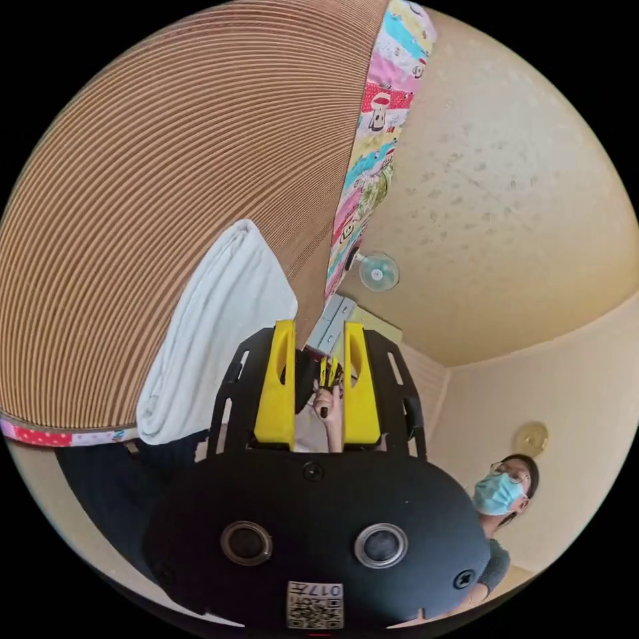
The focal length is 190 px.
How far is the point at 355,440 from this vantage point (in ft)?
0.200

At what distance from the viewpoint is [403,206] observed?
1007 millimetres

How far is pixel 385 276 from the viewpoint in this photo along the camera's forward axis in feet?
4.492

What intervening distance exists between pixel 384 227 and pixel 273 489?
150.4 cm

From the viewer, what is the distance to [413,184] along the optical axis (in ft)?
2.730

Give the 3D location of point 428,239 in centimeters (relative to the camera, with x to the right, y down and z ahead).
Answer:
(76.2, -61.9, 112.4)

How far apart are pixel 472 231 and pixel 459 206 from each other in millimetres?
205

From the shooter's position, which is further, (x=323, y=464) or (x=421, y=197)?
(x=421, y=197)

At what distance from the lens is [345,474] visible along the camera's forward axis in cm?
4.5

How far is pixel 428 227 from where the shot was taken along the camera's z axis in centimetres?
104.9

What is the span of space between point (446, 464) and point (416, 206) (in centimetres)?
314.3

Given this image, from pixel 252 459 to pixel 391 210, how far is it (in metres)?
1.409

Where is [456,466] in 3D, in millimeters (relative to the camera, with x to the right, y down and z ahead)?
(1836, 1909, 1728)

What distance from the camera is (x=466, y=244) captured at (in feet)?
3.233

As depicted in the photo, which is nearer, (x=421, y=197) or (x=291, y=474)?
(x=291, y=474)

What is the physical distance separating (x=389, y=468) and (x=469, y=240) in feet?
4.792

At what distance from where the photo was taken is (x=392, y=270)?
1320mm

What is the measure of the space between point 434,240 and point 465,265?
0.324 m

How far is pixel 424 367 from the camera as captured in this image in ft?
9.299

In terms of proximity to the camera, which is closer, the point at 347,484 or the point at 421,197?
the point at 347,484

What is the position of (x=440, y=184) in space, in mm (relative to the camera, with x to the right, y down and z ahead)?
(674, -805, 745)
